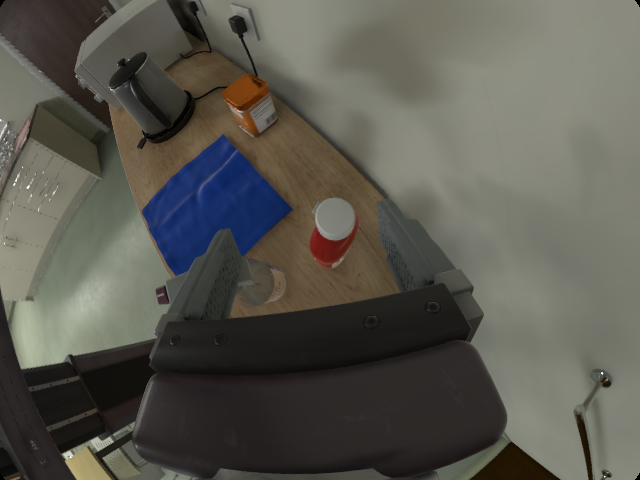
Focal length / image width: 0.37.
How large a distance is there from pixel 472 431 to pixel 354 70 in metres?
0.35

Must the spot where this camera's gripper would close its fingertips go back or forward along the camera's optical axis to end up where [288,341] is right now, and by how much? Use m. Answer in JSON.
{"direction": "back", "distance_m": 0.095}

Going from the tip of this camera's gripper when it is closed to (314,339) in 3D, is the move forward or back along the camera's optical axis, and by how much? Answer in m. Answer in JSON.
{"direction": "back", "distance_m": 0.095}

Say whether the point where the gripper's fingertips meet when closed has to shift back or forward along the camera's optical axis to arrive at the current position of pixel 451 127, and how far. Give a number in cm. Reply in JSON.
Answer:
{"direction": "forward", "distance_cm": 5.2}

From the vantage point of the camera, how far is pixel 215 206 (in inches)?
18.05

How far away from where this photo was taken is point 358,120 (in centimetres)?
34.9

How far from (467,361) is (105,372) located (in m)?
0.84

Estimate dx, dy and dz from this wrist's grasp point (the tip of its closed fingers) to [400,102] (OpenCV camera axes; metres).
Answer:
(0.106, -0.160, 0.089)

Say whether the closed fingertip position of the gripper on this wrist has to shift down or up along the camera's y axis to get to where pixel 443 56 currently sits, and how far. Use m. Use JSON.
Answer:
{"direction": "up", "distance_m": 0.157}

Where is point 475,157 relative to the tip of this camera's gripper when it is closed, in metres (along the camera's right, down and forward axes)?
(0.174, -0.083, 0.052)

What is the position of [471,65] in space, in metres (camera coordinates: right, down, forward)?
(0.125, -0.144, 0.131)

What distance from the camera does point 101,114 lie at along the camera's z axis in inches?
55.25

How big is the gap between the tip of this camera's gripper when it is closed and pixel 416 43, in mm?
204

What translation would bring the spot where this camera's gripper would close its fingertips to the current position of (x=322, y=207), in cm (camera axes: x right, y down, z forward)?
(1.2, -2.8, 8.2)

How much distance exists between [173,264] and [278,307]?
24.4cm

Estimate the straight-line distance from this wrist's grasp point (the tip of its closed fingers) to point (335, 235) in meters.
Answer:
0.08

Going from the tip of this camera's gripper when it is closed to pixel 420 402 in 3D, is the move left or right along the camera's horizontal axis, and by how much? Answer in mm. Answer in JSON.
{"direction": "right", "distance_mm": 30}

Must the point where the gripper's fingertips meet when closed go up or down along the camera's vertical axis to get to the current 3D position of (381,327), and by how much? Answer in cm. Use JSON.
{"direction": "down", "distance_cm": 2.7}

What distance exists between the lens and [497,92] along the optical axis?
13.0 centimetres

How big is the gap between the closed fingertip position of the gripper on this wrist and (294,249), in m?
0.29
